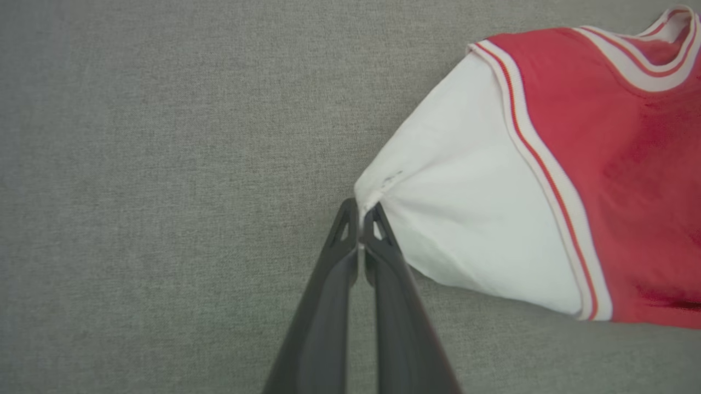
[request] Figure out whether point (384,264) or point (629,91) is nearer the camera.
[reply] Point (384,264)
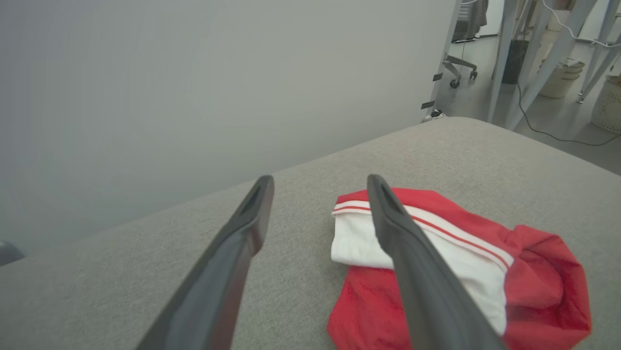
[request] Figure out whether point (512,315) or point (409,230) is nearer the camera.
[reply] Point (409,230)
